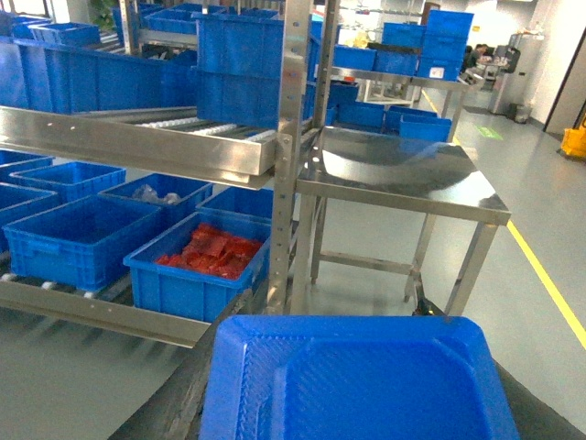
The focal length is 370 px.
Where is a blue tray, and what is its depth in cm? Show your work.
Pixel: (357, 380)
Opposite edges: (209, 377), (498, 377)
Apparent size = 498 - 209 = 289 px
True size ≈ 5.1 cm
Distance from the camera = focal length * true size / apparent size = 370 * 5.1 / 289 = 6.5 cm
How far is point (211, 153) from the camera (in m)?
0.793
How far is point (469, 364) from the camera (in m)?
0.062
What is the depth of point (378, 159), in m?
1.194
